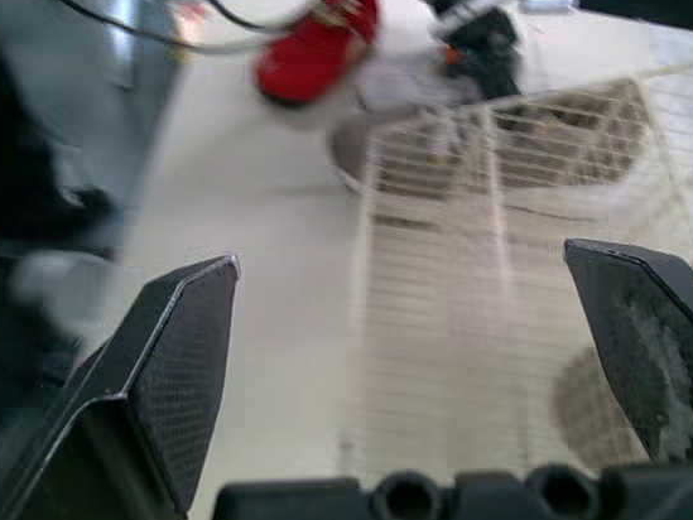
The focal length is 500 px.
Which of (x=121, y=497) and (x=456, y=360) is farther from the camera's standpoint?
(x=456, y=360)

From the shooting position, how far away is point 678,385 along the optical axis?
6.6 cm

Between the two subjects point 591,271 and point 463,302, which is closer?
point 591,271

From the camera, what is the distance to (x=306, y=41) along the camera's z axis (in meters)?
0.457

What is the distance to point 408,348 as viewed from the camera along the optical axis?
1.187ft

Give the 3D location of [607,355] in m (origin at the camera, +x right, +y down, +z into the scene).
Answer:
(0.046, 0.017, 0.086)

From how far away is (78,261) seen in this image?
486mm

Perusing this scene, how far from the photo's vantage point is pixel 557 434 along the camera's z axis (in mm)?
338

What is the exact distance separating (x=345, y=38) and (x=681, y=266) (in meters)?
0.445

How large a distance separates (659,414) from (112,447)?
75 mm

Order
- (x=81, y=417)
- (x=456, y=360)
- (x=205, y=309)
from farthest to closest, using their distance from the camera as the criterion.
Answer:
(x=456, y=360) > (x=205, y=309) > (x=81, y=417)

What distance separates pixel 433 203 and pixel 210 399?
1.090ft

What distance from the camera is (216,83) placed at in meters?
0.474

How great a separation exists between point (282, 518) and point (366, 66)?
52.2 cm

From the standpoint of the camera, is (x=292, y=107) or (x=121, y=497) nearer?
(x=121, y=497)

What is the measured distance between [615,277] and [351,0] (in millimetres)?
446

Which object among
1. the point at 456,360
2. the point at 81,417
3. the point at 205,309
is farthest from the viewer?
the point at 456,360

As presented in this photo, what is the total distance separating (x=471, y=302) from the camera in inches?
15.33

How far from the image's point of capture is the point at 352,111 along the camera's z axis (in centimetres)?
48.1

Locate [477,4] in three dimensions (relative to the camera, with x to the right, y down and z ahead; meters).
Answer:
(0.098, -0.191, 0.360)

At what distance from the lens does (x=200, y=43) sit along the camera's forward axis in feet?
1.641

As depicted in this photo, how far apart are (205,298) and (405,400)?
0.917 feet

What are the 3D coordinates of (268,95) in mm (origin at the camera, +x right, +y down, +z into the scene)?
(-75, -159, 476)
